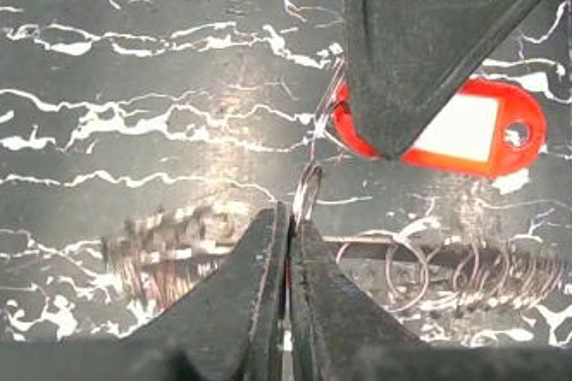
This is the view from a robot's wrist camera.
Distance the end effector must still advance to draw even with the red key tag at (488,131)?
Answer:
Approx. 20 millimetres.
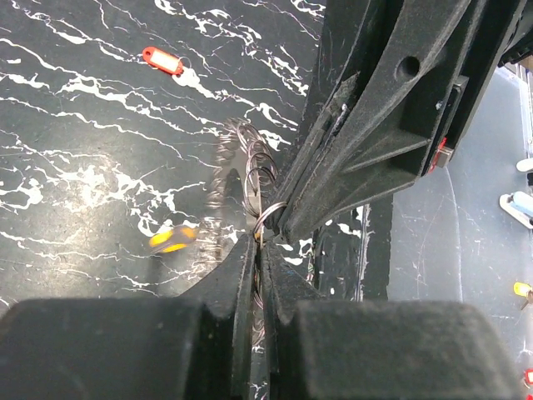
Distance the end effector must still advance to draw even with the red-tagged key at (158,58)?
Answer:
Approx. 301 millimetres.
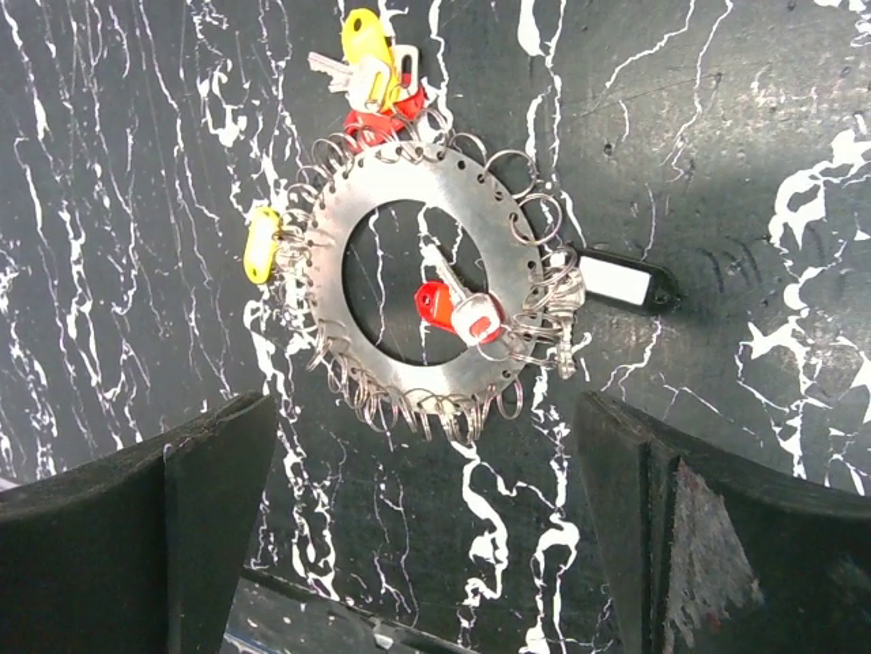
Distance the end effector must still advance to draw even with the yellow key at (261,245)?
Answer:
Approx. 160 millimetres.
